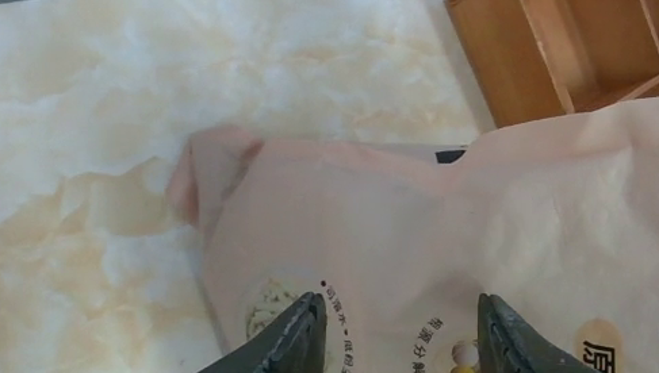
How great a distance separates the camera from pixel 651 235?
0.398 feet

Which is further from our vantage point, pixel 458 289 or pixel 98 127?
pixel 98 127

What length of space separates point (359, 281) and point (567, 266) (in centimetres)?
5.8

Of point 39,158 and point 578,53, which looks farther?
point 578,53

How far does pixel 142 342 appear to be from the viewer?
0.751 feet

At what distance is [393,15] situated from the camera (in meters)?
0.297

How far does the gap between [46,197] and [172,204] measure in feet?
0.142

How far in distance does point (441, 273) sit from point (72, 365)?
14.7cm

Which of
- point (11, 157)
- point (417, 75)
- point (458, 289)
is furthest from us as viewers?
point (417, 75)

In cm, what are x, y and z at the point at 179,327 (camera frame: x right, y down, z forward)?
(-5.9, 5.6, 23.5)

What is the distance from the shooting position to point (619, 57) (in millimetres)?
335

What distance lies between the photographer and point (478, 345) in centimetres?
14.1

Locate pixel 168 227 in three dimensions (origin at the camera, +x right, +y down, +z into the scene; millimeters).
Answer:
(-63, 17, 239)

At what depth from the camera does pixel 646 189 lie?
0.122 m

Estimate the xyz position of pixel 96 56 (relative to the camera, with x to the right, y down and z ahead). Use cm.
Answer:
(-8.7, -4.9, 23.7)

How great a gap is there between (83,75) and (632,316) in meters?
0.207

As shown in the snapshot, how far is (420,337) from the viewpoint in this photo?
0.152m

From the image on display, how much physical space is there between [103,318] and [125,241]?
0.030 meters

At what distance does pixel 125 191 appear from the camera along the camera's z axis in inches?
9.24

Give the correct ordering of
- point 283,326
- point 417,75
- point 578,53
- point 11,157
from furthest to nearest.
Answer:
point 578,53 > point 417,75 > point 11,157 > point 283,326

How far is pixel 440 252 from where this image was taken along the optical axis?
0.149 meters

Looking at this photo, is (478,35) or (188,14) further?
(478,35)

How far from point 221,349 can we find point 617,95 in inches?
10.25
